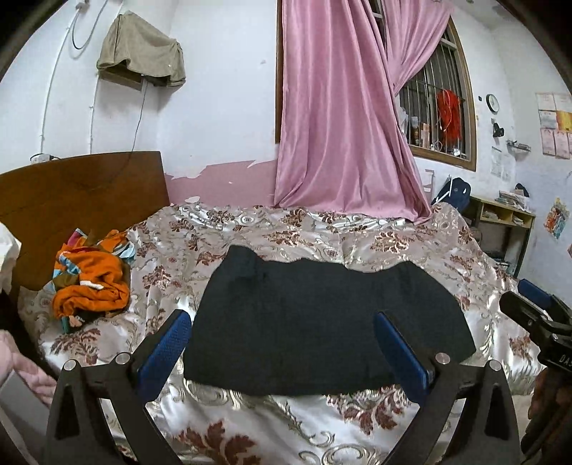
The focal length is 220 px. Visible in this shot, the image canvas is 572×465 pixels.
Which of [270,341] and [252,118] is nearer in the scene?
[270,341]

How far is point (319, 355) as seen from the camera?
313mm

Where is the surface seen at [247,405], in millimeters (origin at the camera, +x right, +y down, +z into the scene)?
(-49, 226, 259)

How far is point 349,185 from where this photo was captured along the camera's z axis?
1.44 meters

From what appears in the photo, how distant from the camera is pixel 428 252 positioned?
685 mm

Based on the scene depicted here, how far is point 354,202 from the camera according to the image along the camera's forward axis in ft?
4.74

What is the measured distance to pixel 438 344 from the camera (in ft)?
0.95

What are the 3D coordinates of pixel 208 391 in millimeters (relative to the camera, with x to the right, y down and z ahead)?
(-105, 205, 258)

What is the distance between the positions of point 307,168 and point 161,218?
100.5cm

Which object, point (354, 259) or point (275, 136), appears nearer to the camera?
point (354, 259)

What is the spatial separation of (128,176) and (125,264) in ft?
2.21

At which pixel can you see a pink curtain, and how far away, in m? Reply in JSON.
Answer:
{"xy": [340, 125], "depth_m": 1.274}

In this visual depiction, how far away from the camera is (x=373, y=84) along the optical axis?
108.4 cm

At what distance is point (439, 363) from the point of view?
60mm

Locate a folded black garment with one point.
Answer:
[322,322]

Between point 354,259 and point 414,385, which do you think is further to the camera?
point 354,259

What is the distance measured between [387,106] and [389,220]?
2.545 feet

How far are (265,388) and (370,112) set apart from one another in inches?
60.39

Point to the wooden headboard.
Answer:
(82, 193)

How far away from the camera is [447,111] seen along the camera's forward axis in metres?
1.17
